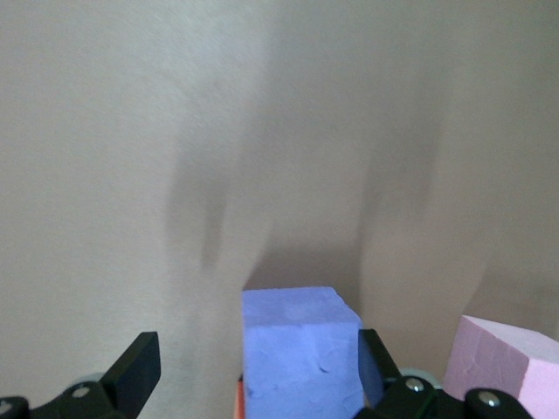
The range from the camera to the spot at [362, 375] is 14 centimetres.
The depth of the spot at [99, 67] is 19 centimetres.
The vector from the purple block at [299, 348] to the spot at [100, 258] has a length of 13 centimetres.
Depth comparison of the spot at [487, 323] and the purple block at [299, 348]: the farther is the spot at [487, 323].
The z-distance from the camera to the spot at [265, 276] is 21 centimetres.
The spot at [114, 163] sits 19 centimetres from the camera.
